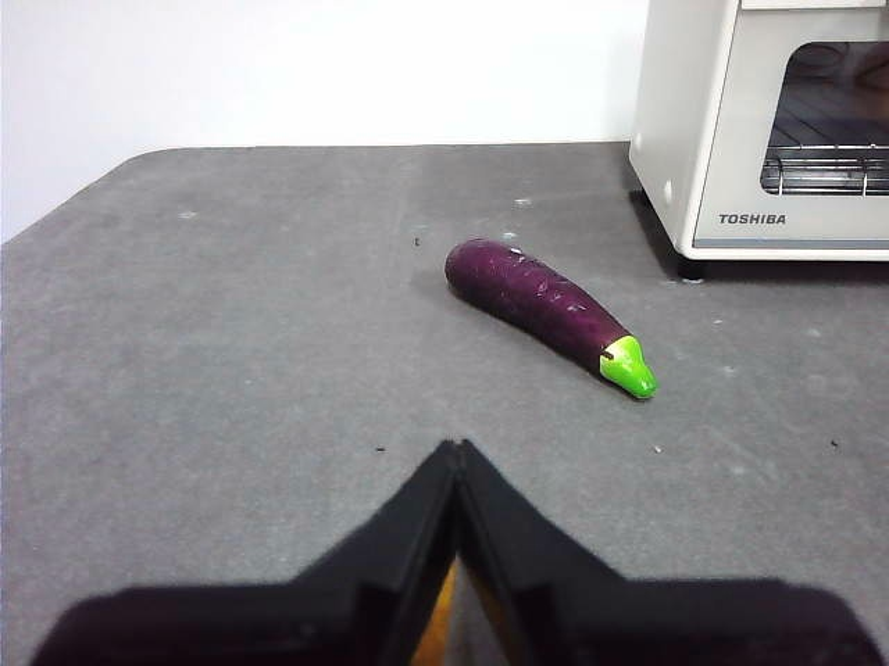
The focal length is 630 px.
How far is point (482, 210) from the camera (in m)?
0.559
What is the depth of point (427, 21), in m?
0.669
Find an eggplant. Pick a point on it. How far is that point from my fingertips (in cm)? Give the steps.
Where the fingertips would meet: pixel (460, 485), depth ≈ 12.3 cm
Eggplant: pixel (549, 312), depth ≈ 35.9 cm
Forward = object depth - fingertip depth = 35.9 - 12.3 = 23.6 cm
Right of the fingertips ≈ 5.3 cm
Down from the fingertips ≈ -4.2 cm
Straight-line distance = √(forward² + right² + down²) = √(23.6² + 5.3² + (-4.2)²) = 24.5 cm
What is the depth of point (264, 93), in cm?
70.3
